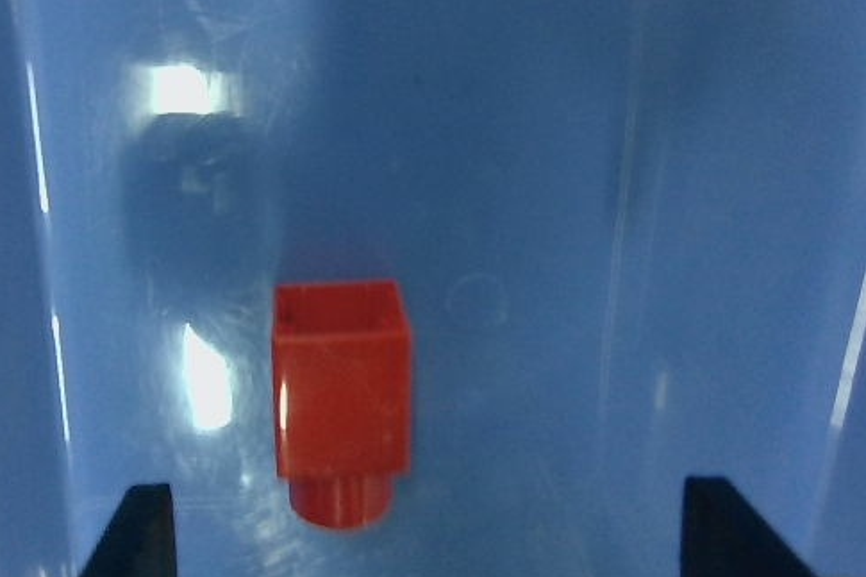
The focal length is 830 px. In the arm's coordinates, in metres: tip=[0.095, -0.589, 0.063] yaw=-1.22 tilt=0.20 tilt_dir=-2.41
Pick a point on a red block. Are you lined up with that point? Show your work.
Red block: at (340, 345)
Spot straight below the gripper: (400, 408)
Gap right in the picture ≈ -0.014 m
Gap up in the picture ≈ 0.017 m
Picture right, in the arm's axes = (cos(yaw), sin(yaw)) = (cos(-1.22), sin(-1.22)) = (0.344, -0.939)
Picture up, in the arm's axes = (-sin(yaw), cos(yaw)) = (0.939, 0.344)
Move = gap right * picture right + gap up * picture up = -0.014 * (0.344, -0.939) + 0.017 * (0.939, 0.344) = (0.011, 0.019) m
Target = tip + move = (0.095, -0.589) + (0.011, 0.019) = (0.106, -0.570) m
Length of the move = sqrt(0.011^2 + 0.019^2) = 0.022 m
Lined up (within 0.02 m)? 0.022 >= 0.02, so no
